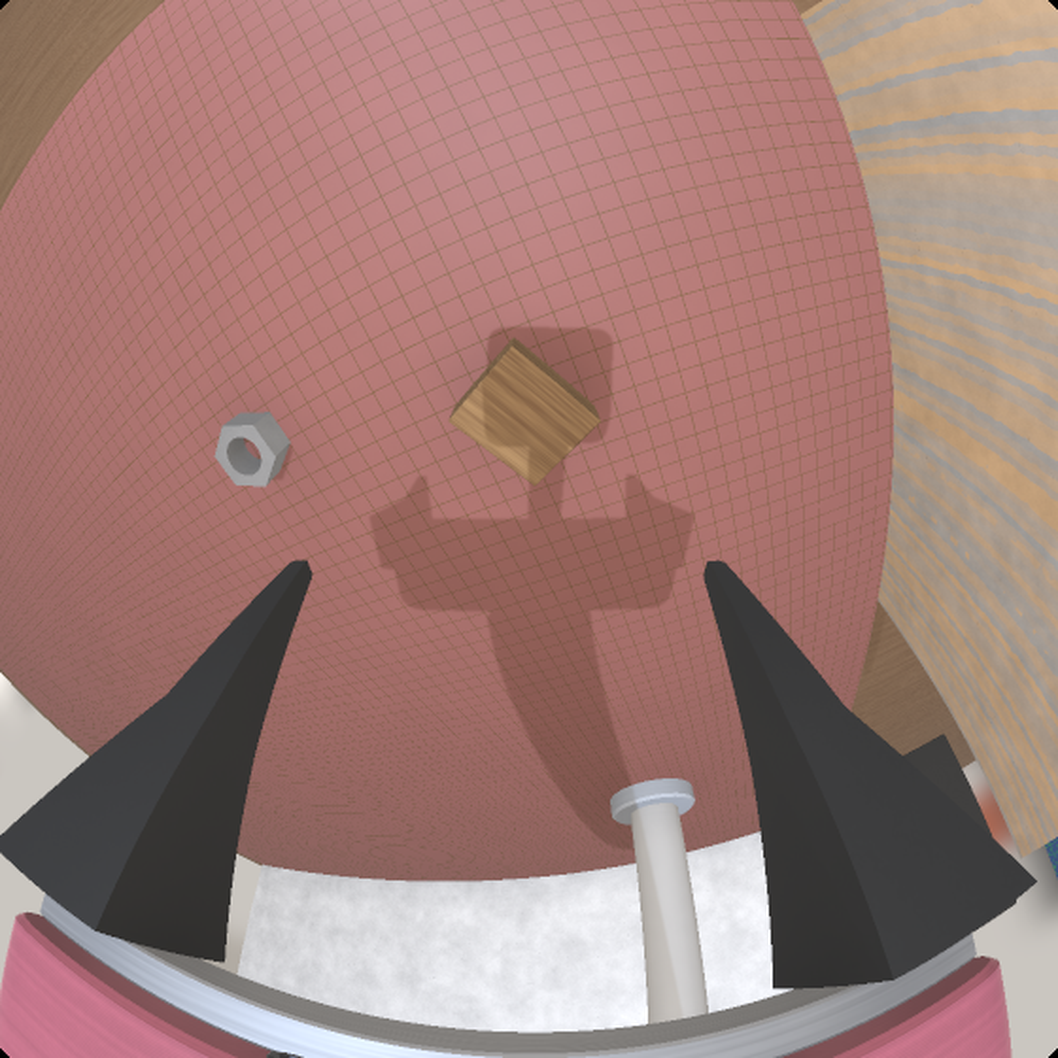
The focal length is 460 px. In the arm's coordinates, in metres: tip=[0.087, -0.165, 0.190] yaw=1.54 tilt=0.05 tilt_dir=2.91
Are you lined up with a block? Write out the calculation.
Block: pixel (524, 412)
Going straight down, the gripper lands at: (513, 411)
Gap right in the picture ≈ 0.004 m
Gap up in the picture ≈ 0.000 m
Picture right, in the arm's axes = (cos(yaw), sin(yaw)) = (cos(1.54), sin(1.54)) = (0.031, 1.000)
Picture up, in the arm's axes = (-sin(yaw), cos(yaw)) = (-1.000, 0.031)
Move = gap right × picture right + gap up × picture up = 0.004 × (0.031, 1.000) + 0.000 × (-1.000, 0.031) = (0.000, 0.004) m
Target = tip + move = (0.087, -0.165) + (0.000, 0.004) = (0.087, -0.161) m
Length of the move = √(0.000² + 0.004²) = 0.004 m
Lined up (within 0.02 m)? 0.004 < 0.02, so yes
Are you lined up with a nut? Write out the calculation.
Nut: pixel (242, 458)
Going straight down, the gripper lands at: (513, 411)
Gap right in the picture ≈ -0.137 m
Gap up in the picture ≈ -0.020 m
Picture right, in the arm's axes = (cos(yaw), sin(yaw)) = (cos(1.54), sin(1.54)) = (0.031, 1.000)
Picture up, in the arm's axes = (-sin(yaw), cos(yaw)) = (-1.000, 0.031)
Move = gap right × picture right + gap up × picture up = -0.137 × (0.031, 1.000) + (-0.020) × (-1.000, 0.031) = (0.016, -0.138) m
Target = tip + move = (0.087, -0.165) + (0.016, -0.138) = (0.103, -0.303) m
Length of the move = √(0.016² + (-0.138)²) = 0.139 m
Lined up (within 0.02 m)? 0.139 ≥ 0.02, so no
